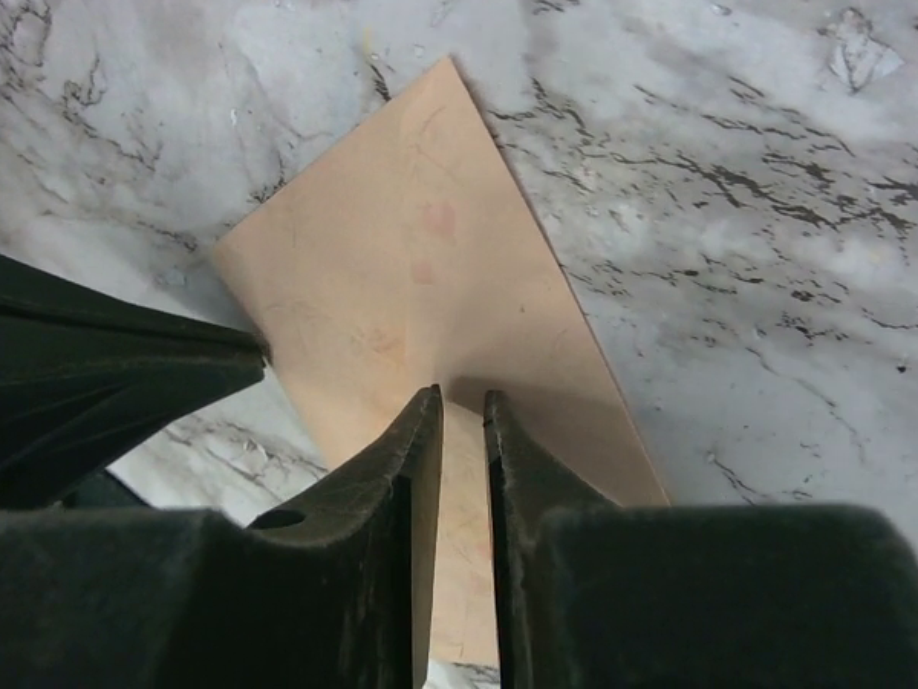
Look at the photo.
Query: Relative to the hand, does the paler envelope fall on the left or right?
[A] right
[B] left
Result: B
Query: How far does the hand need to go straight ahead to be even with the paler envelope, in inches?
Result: 1in
